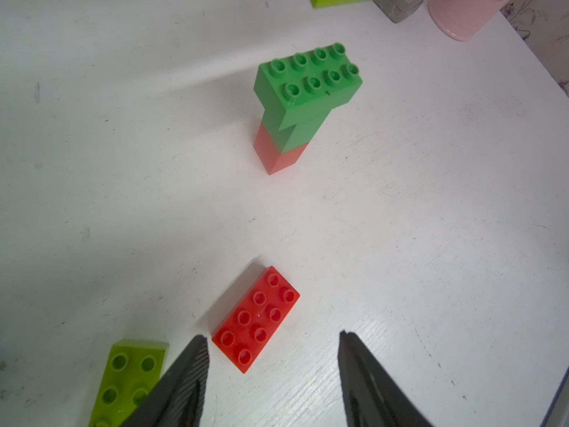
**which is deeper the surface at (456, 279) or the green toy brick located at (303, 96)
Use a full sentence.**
Out of the surface at (456, 279) and the green toy brick located at (303, 96), the one further from the camera is the surface at (456, 279).

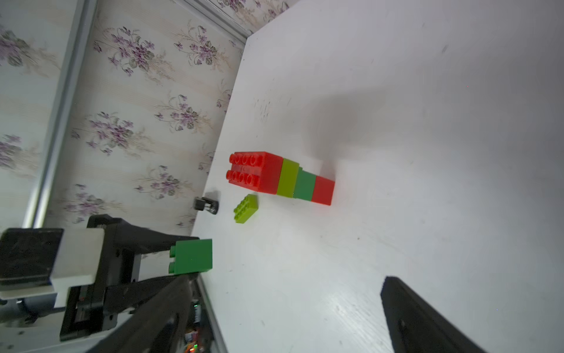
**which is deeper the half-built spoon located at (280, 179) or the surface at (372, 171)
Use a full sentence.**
Out of the half-built spoon located at (280, 179) and the surface at (372, 171), the one further from the camera is the surface at (372, 171).

